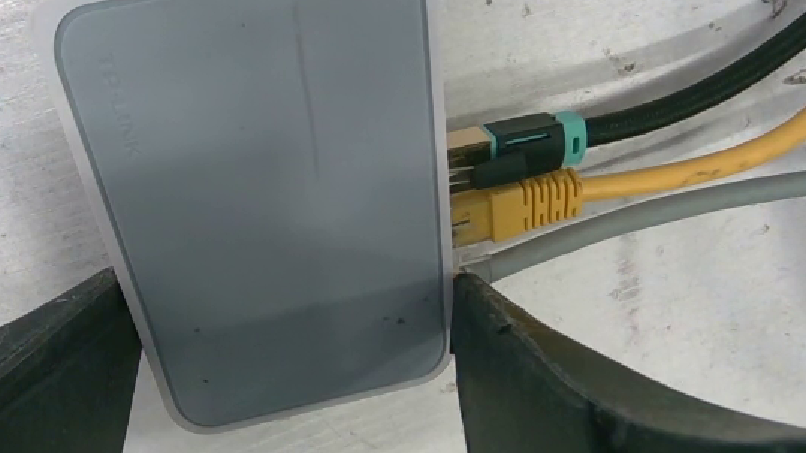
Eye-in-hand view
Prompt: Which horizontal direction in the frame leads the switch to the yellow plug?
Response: right

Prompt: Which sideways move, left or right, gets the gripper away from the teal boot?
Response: left

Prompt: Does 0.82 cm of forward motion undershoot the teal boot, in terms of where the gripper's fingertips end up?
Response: yes

